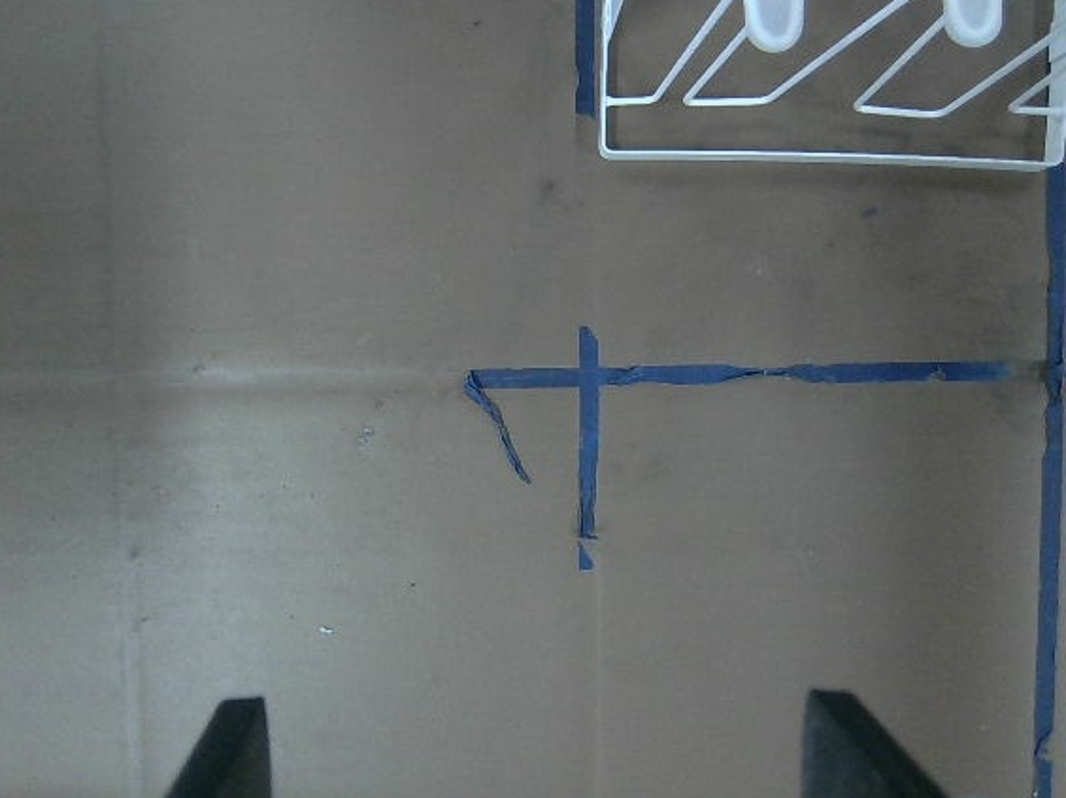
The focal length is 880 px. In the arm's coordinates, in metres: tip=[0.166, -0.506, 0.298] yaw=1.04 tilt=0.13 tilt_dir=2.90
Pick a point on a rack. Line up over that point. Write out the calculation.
Rack: pixel (832, 59)
Where the gripper would land: (514, 515)
Gap right in the image ≈ 0.168 m
Gap up in the image ≈ 0.228 m
Image right, in the arm's axes = (cos(yaw), sin(yaw)) = (cos(1.04), sin(1.04)) = (0.506, 0.862)
Image up, in the arm's axes = (-sin(yaw), cos(yaw)) = (-0.862, 0.506)
Move = gap right × image right + gap up × image up = 0.168 × (0.506, 0.862) + 0.228 × (-0.862, 0.506) = (-0.112, 0.260) m
Target = tip + move = (0.166, -0.506) + (-0.112, 0.260) = (0.054, -0.246) m
Length of the move = √((-0.112)² + 0.260²) = 0.283 m
Already lined up (within 0.02 m)? 0.283 ≥ 0.02, so no
